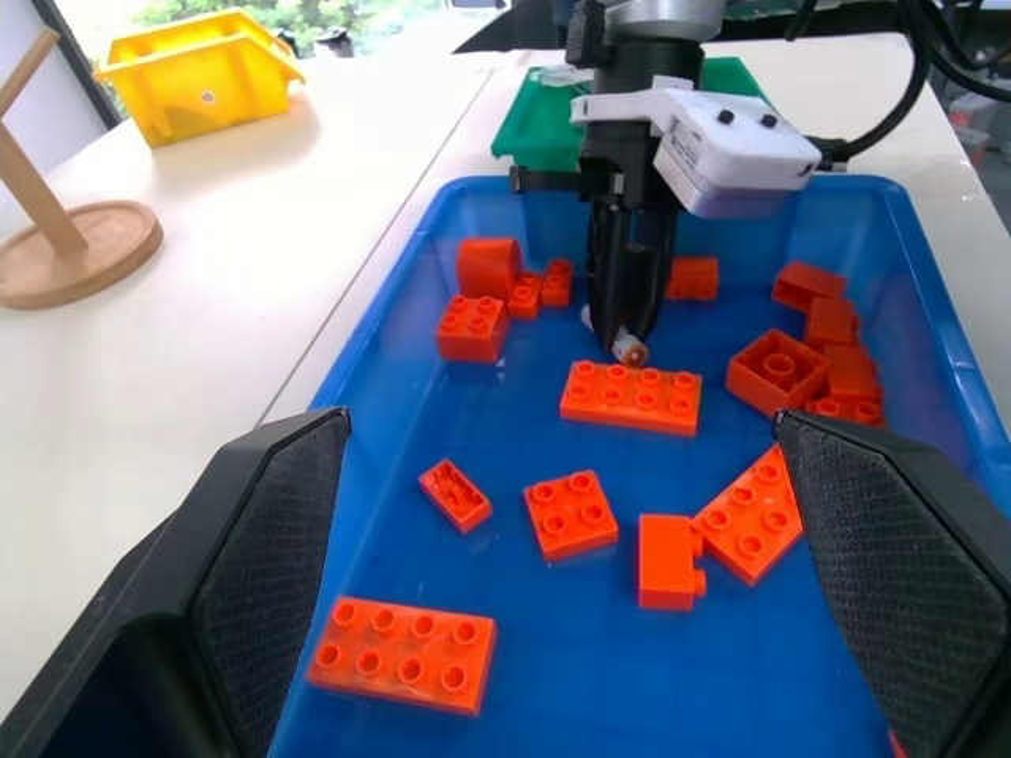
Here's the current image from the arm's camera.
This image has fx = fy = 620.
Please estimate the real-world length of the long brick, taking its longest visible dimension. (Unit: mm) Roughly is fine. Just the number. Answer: 60
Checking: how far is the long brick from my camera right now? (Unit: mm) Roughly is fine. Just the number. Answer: 283
